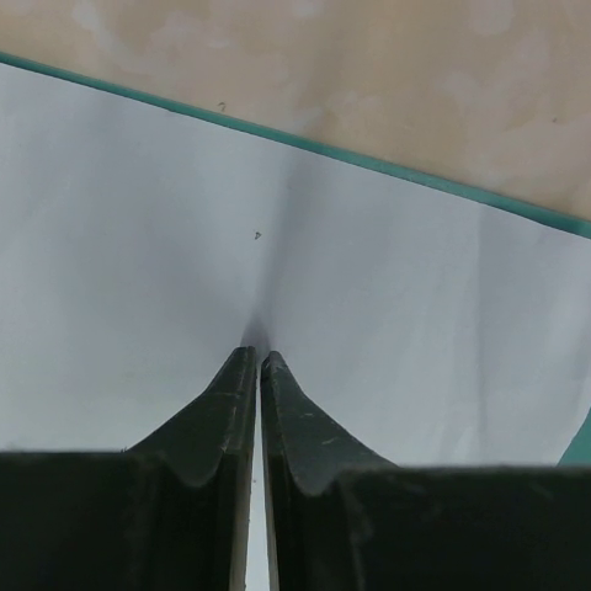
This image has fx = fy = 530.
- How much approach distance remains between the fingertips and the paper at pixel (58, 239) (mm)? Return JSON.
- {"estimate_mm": 15}
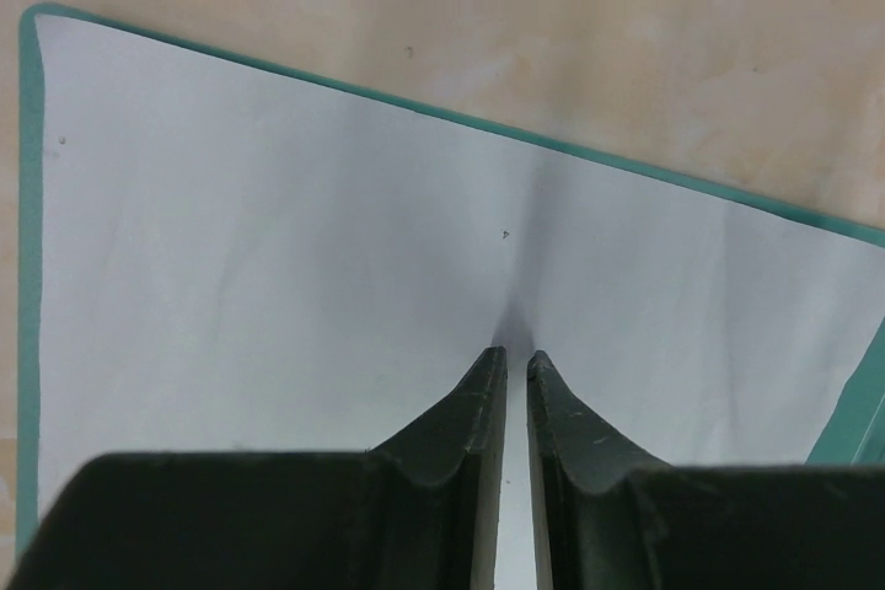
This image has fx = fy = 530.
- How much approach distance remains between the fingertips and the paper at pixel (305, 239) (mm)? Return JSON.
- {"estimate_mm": 16}
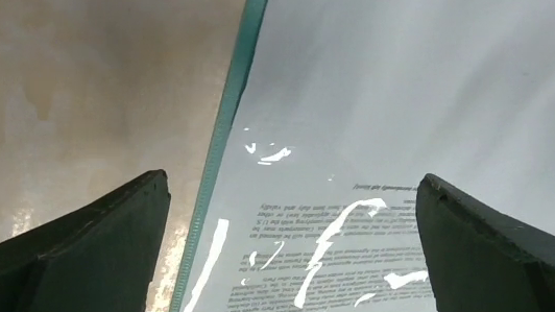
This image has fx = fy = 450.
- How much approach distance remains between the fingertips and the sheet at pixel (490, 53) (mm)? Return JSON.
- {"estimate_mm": 82}
